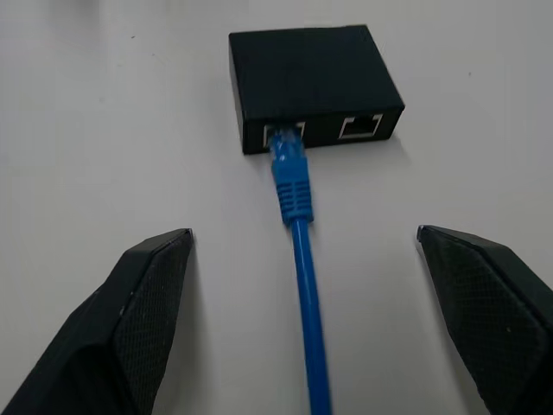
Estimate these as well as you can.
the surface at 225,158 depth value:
12.2 centimetres
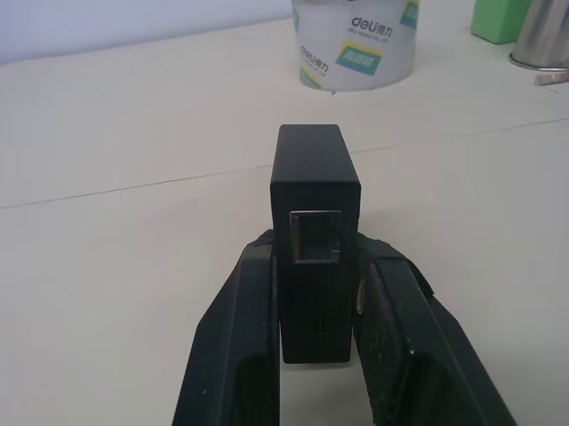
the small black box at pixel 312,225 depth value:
8.0 centimetres
